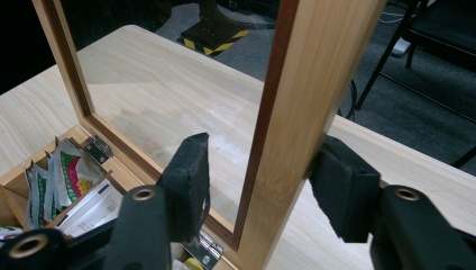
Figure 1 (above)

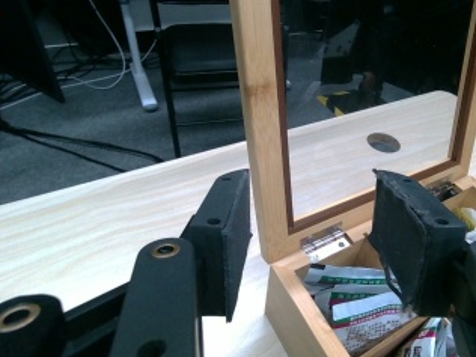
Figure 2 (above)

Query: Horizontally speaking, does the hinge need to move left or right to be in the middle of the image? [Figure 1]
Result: Right.
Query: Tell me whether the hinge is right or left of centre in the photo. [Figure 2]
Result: Right.
